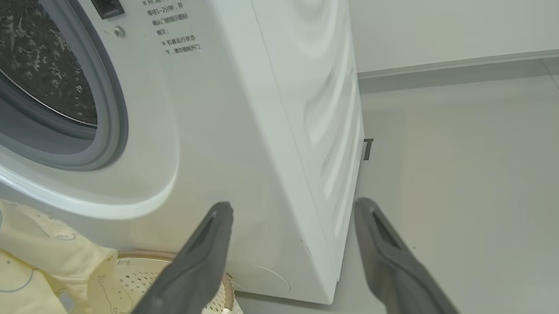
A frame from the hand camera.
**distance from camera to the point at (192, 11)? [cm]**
20.2 cm

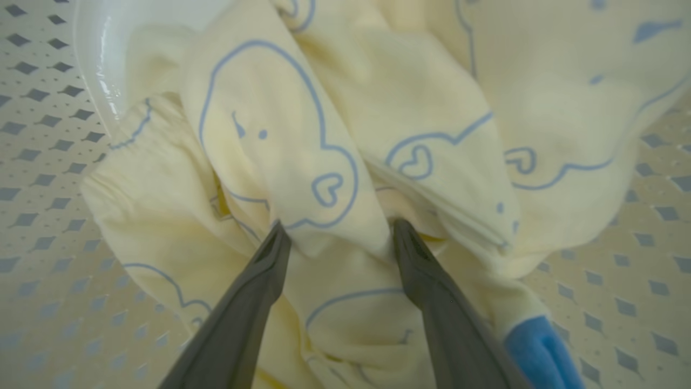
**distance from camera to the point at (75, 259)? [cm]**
14.5 cm

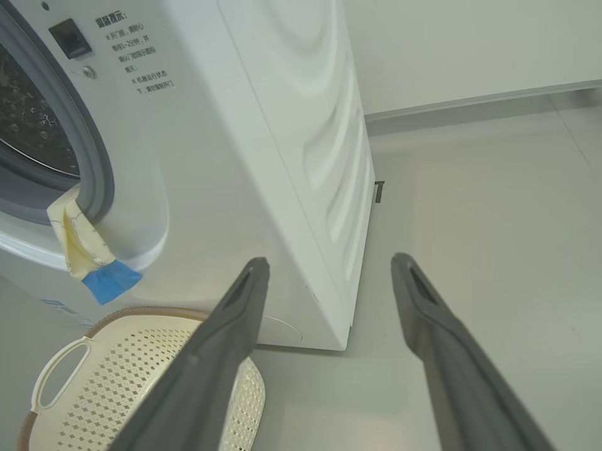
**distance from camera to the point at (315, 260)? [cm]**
35.9 cm

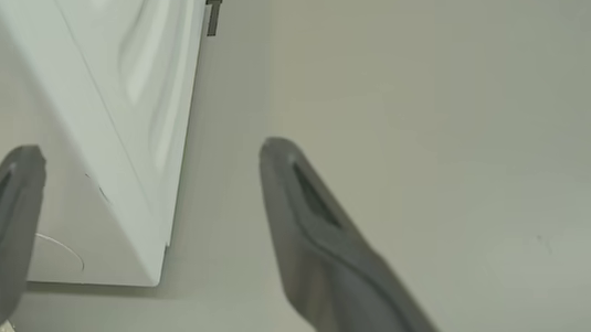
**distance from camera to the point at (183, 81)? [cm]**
57.2 cm

